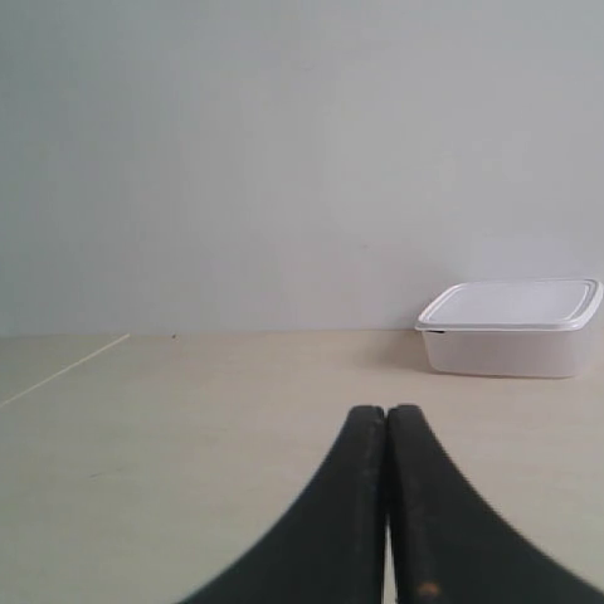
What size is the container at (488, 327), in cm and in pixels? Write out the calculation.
True span ~ 18.5 cm
Opposite edges: (417, 328), (595, 328)
Span in the image = 595 - 417 = 178 px
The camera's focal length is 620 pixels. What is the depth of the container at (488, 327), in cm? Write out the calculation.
Depth = focal length * true span / span in the image = 620 * 18.5 / 178 = 64.4 cm
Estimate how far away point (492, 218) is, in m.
0.729
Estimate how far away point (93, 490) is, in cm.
61.9
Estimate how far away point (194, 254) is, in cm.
95.7
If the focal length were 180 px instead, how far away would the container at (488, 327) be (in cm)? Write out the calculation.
Depth = focal length * true span / span in the image = 180 * 18.5 / 178 = 18.7 cm
